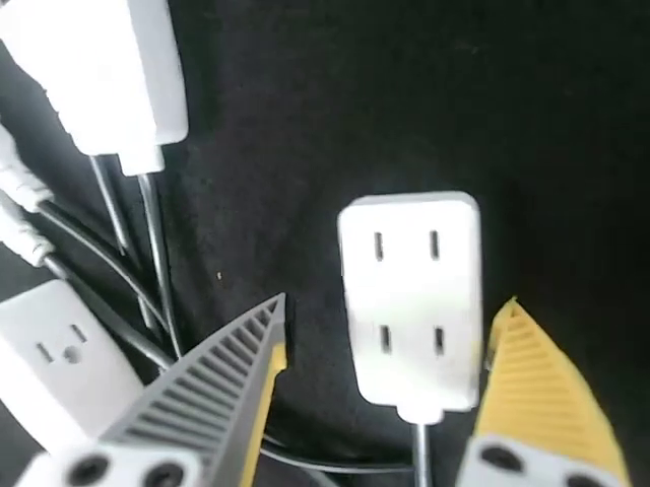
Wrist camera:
How far does the spot at pixel (591, 41) lie from the point of view of this shot (centimeters)? Leave out the unit. 10.1
camera distance: the spot at pixel (259, 299) less than the spot at pixel (637, 16)? Yes or no? No.
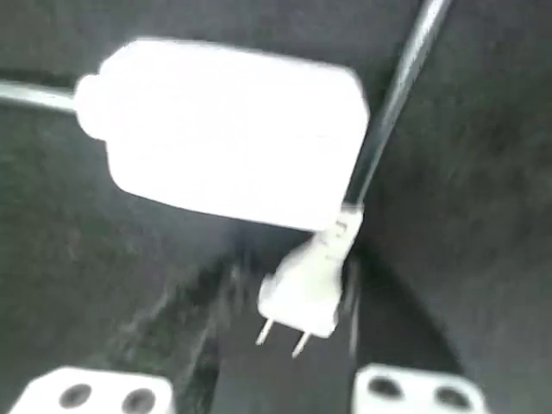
How far does the spot at pixel (95, 216) lie from the point of view of this shot (centimeters)? Leave out the unit. 10.8
camera distance: the spot at pixel (355, 16) less than the spot at pixel (366, 181)? Yes or no? Yes.
